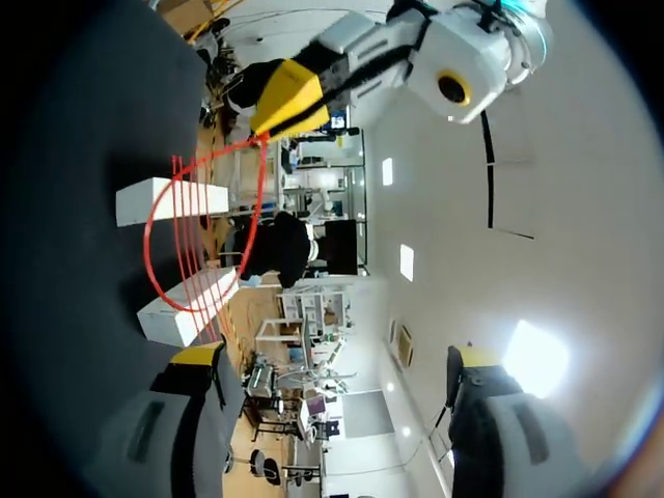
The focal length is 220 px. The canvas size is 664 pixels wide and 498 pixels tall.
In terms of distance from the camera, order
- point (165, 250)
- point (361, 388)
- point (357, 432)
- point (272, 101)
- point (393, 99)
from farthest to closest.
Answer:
point (361, 388)
point (357, 432)
point (393, 99)
point (165, 250)
point (272, 101)

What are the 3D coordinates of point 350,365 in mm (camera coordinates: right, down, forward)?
(340, 3058, 5437)

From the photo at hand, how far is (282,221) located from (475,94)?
5.470 ft

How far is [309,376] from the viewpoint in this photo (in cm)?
266.2

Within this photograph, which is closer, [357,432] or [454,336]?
[454,336]

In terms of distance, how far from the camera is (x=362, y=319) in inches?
209.22

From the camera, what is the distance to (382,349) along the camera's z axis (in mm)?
5353

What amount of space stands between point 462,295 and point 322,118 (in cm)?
260.8

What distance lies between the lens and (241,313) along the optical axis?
255.9 cm

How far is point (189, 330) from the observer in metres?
0.302

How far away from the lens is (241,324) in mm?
2518

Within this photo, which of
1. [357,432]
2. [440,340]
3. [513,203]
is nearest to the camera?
[513,203]

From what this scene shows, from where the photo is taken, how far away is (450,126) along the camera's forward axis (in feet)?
6.760

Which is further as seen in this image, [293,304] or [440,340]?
[293,304]

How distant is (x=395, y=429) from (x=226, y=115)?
22.178 ft

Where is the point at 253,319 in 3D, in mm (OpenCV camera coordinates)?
(-1254, 973, 3002)

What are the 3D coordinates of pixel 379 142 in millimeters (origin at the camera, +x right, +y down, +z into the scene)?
(1074, -2879, 5090)

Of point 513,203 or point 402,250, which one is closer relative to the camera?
point 513,203

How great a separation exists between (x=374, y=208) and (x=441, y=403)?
482.5 cm

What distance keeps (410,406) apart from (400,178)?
174.85 inches

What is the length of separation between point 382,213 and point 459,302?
348.5 cm

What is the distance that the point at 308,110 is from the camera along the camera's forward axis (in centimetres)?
11.2

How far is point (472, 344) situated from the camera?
1.923m
